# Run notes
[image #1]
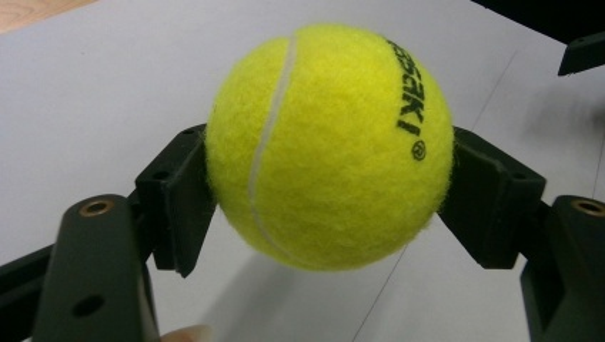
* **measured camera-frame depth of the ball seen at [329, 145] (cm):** 6.5
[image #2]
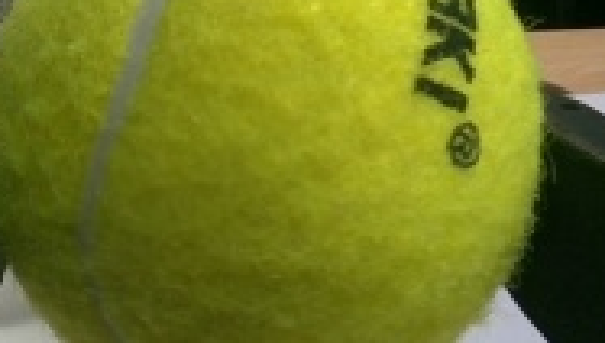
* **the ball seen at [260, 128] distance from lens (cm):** 6.7
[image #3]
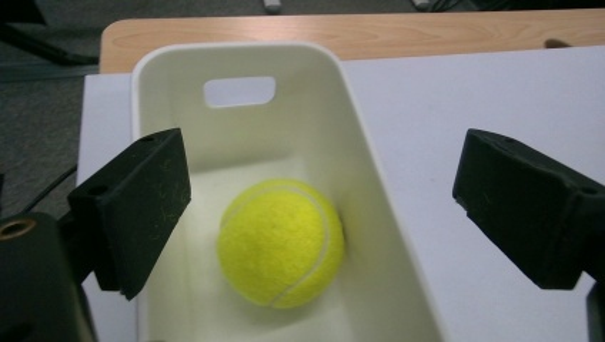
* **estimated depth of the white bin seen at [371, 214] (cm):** 13.8
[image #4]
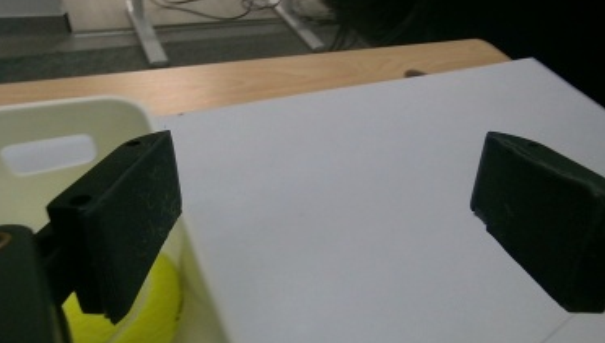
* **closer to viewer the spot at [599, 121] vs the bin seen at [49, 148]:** bin seen at [49, 148]
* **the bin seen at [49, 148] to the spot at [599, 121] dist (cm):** 67.2
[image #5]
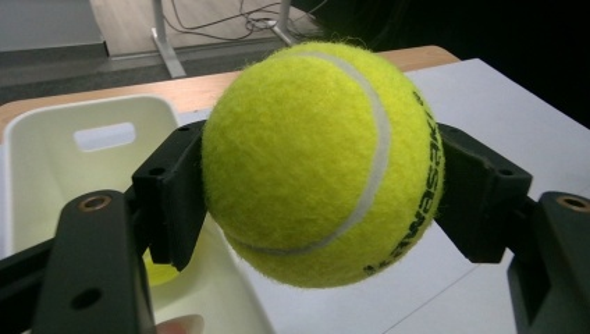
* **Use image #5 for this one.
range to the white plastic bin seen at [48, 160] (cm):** 21.6
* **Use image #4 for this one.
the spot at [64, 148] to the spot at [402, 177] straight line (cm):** 28.0
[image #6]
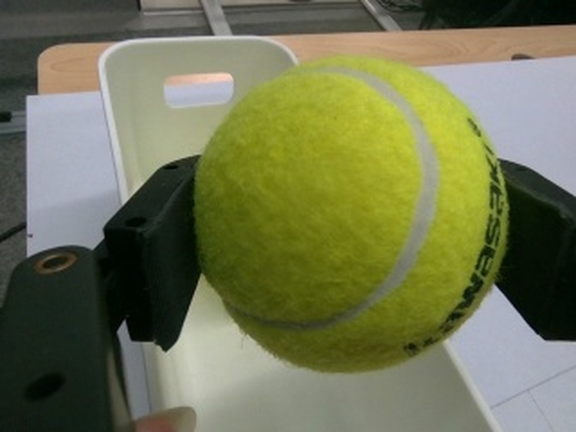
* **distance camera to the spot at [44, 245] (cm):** 24.0
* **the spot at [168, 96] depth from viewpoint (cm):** 32.3
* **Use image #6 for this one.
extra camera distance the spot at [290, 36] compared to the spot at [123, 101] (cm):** 22.1
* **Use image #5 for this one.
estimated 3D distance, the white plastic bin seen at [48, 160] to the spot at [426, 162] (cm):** 25.4
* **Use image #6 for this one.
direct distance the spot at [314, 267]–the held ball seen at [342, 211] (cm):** 1.1
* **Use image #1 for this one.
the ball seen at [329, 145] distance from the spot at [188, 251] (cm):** 4.7
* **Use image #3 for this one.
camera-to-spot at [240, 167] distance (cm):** 22.1
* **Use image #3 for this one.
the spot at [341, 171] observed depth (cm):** 16.5
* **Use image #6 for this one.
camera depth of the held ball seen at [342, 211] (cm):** 6.6
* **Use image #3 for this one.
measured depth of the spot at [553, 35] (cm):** 42.9
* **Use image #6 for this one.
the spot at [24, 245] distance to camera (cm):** 97.4
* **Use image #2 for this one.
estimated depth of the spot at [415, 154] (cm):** 7.1
